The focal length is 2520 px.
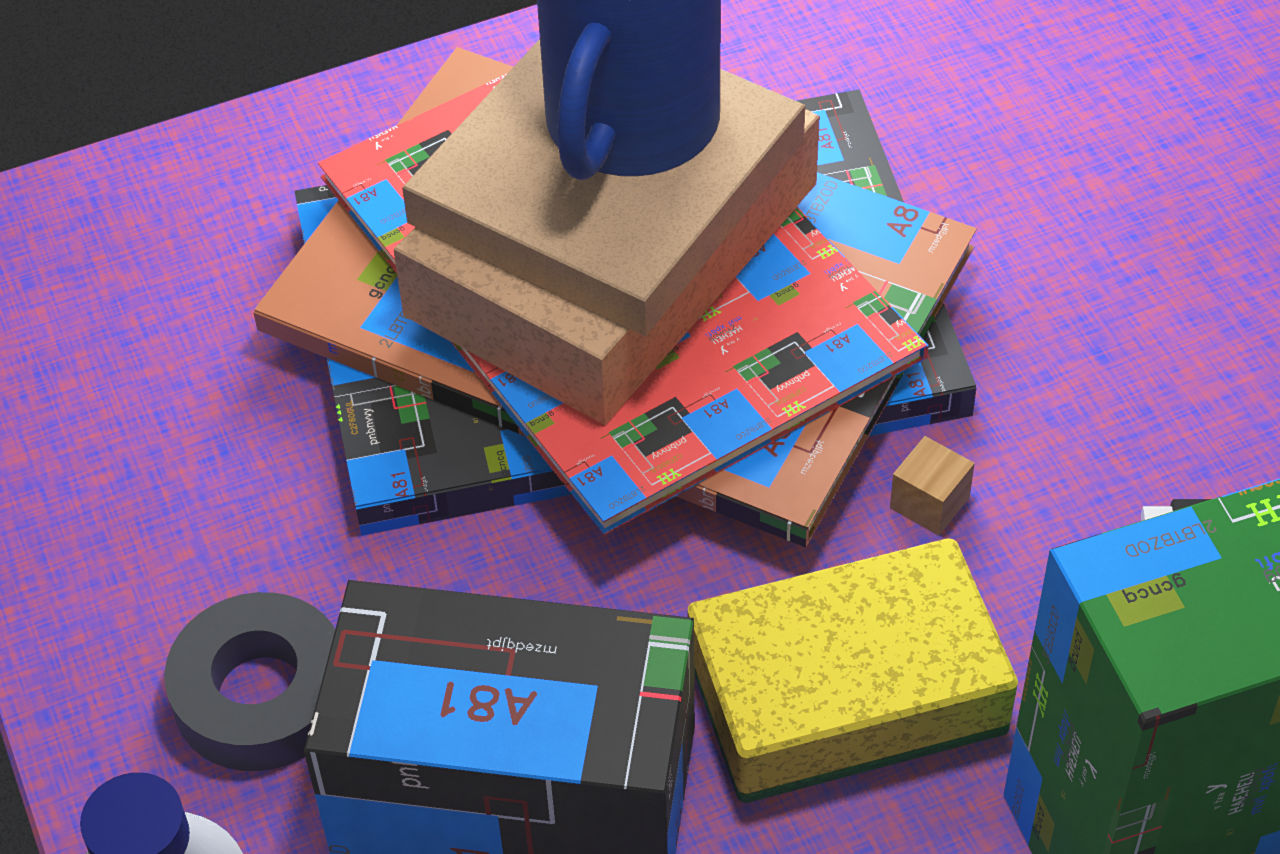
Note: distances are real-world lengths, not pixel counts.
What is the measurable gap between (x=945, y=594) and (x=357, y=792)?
0.743ft

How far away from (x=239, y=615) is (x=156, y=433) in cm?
11.2

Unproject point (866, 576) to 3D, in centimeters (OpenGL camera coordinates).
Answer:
(8.3, -5.5, -92.8)

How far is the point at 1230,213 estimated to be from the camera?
3.544 ft

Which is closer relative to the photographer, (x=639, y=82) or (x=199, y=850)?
(x=199, y=850)

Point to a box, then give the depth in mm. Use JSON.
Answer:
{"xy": [501, 726], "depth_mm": 847}

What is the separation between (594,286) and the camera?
934 millimetres

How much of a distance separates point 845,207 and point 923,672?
0.229m

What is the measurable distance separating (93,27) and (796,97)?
4.906 ft

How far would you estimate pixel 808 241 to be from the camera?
3.353 ft

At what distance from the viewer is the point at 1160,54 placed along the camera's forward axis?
1.139 meters

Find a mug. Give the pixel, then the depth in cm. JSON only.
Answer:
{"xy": [630, 82], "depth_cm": 92.0}

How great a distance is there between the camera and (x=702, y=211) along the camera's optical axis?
37.32 inches

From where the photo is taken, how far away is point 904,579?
0.927 metres

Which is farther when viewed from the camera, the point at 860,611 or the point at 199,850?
the point at 860,611

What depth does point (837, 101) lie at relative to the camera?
109.9 cm

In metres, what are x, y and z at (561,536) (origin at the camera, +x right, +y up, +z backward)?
(-0.031, -0.043, -0.986)

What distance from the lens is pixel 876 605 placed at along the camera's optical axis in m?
0.921

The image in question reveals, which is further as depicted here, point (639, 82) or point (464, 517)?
point (464, 517)
